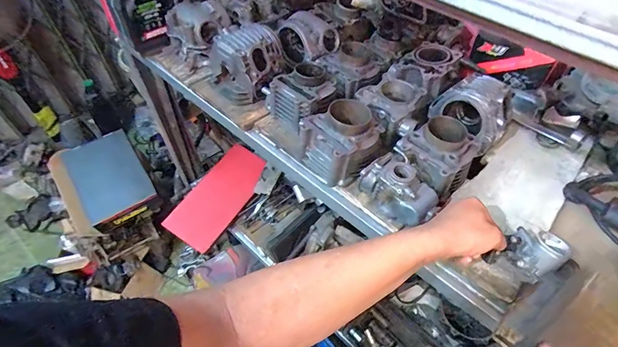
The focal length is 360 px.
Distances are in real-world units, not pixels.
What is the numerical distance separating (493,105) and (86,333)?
60.7 cm

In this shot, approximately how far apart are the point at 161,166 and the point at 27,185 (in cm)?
65.8

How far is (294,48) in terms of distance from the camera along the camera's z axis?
2.488ft

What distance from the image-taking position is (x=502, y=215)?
546 mm

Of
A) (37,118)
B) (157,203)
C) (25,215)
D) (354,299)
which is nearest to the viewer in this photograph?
(354,299)

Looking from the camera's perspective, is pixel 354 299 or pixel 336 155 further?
pixel 336 155

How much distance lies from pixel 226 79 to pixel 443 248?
530 mm

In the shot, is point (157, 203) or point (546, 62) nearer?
point (546, 62)

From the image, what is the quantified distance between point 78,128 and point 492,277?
2.049 metres

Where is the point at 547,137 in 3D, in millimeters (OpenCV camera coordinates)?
(454, -69, 644)

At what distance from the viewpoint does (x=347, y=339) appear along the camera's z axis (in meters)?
0.943

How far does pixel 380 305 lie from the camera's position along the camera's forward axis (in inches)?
39.83

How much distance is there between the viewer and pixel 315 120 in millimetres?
581

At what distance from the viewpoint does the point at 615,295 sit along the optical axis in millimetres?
463

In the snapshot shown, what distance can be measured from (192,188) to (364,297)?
942 mm

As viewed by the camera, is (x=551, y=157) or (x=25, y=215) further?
(x=25, y=215)

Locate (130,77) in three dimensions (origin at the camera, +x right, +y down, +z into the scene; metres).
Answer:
(-1.097, -0.594, 2.285)

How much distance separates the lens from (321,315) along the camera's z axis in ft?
1.188

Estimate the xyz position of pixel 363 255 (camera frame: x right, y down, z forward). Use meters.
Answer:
(0.060, 0.090, 0.387)

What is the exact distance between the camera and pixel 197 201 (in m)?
1.225

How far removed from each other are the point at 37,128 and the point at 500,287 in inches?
91.28

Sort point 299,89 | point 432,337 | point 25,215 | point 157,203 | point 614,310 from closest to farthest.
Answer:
1. point 614,310
2. point 299,89
3. point 432,337
4. point 157,203
5. point 25,215

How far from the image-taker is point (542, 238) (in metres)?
0.456
